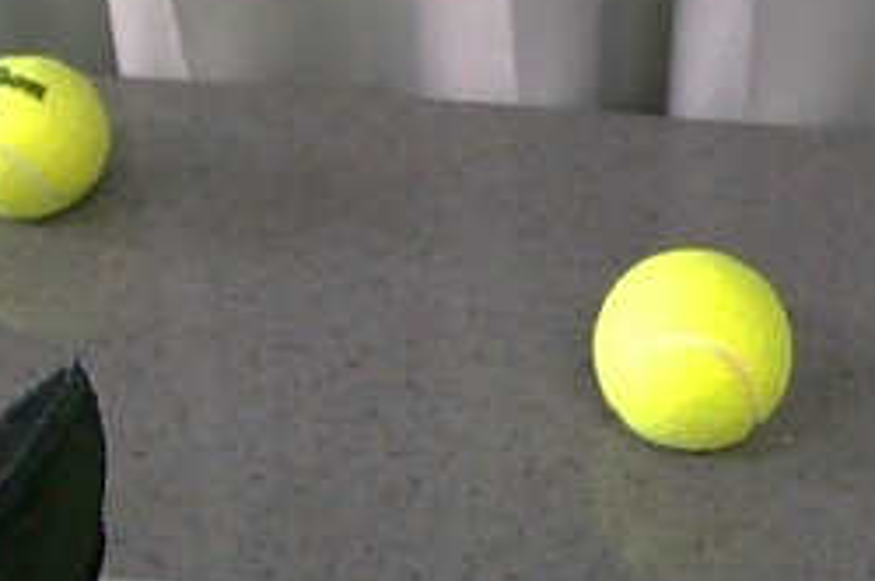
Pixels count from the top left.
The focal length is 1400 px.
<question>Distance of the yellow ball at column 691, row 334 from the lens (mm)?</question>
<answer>448 millimeters</answer>
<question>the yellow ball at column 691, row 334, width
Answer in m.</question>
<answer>0.064 meters</answer>
